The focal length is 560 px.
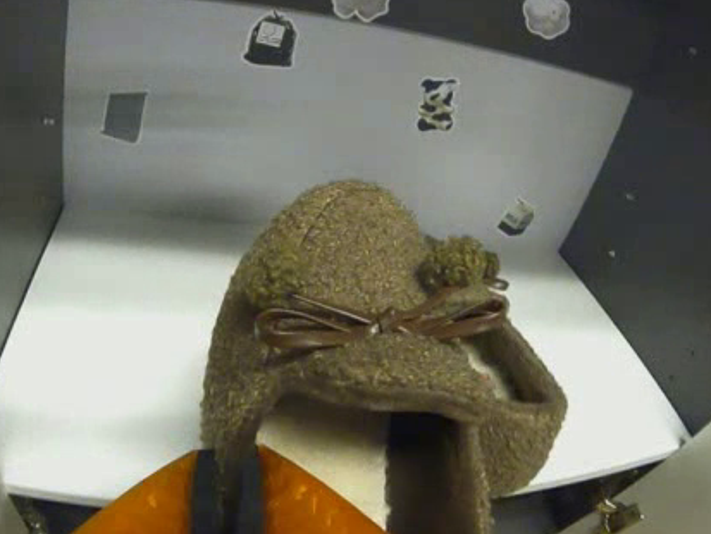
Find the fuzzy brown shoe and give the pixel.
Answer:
[372,335]

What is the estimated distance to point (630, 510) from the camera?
386 mm

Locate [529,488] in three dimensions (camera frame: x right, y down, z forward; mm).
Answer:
(113, 152, 301)

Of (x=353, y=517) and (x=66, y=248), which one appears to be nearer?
(x=353, y=517)

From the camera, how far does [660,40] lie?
42.4 centimetres

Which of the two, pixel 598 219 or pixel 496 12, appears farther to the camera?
pixel 598 219

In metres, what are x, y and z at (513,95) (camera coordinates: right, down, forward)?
(0.144, -0.161, 0.445)

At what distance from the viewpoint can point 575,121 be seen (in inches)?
18.84

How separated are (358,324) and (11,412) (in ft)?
0.71

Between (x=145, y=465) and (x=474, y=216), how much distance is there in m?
0.40

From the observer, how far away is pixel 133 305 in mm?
351

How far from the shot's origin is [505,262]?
543 millimetres

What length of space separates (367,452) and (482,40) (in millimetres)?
366

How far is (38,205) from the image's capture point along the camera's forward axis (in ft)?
1.09

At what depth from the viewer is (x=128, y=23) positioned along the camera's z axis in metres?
0.33

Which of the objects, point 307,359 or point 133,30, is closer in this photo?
point 307,359

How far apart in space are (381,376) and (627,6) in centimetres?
45.7

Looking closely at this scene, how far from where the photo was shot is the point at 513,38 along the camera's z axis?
1.332 ft
